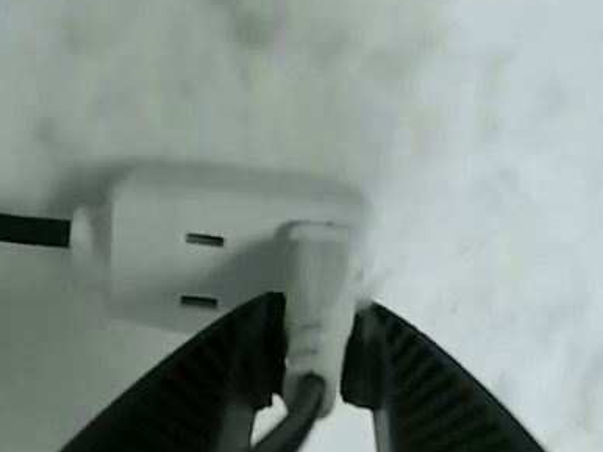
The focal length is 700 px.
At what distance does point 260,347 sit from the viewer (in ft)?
0.409

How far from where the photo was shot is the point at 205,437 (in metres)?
0.100

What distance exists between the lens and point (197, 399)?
108mm

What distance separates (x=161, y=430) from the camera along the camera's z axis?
0.329 ft

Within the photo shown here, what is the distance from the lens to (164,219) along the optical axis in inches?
5.86

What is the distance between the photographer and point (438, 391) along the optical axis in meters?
0.107
